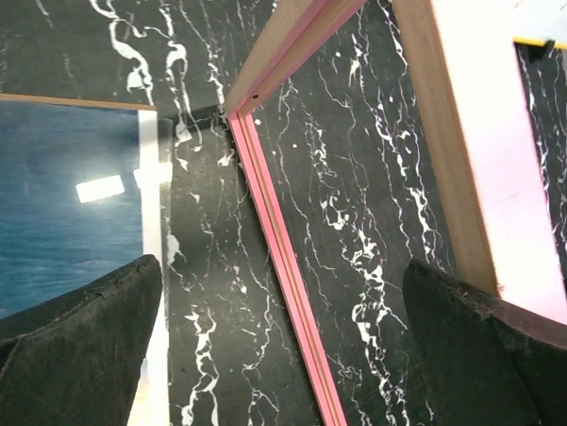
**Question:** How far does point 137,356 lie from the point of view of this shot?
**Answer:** About 12.6 cm

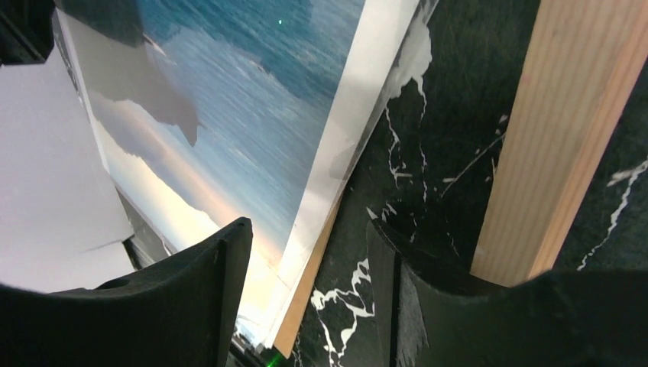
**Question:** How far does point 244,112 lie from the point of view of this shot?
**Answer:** About 17.0 cm

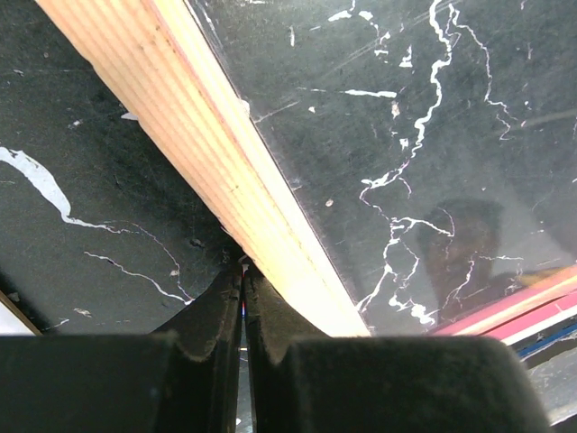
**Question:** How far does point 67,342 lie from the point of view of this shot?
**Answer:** About 3.1 cm

